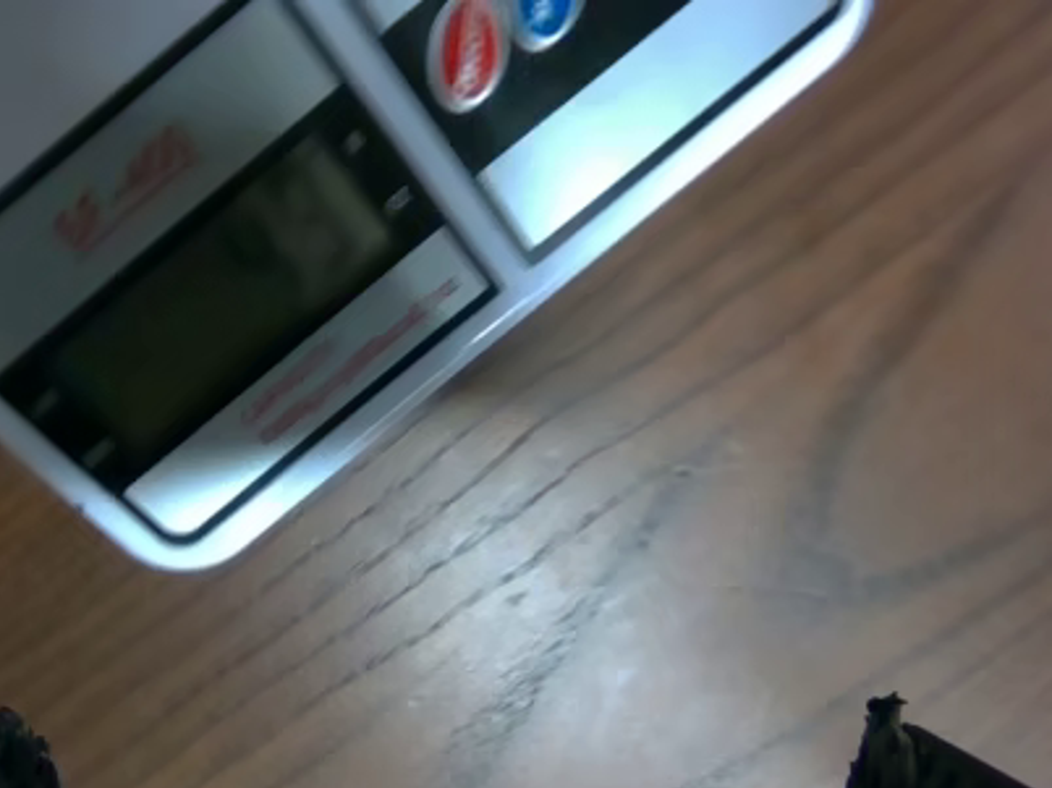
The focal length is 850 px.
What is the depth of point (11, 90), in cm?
11.1
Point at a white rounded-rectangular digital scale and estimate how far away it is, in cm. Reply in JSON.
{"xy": [184, 218], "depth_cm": 12.2}
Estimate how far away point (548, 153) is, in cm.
13.2
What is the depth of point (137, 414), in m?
0.130
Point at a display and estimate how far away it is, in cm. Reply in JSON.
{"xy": [231, 299], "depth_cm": 12.7}
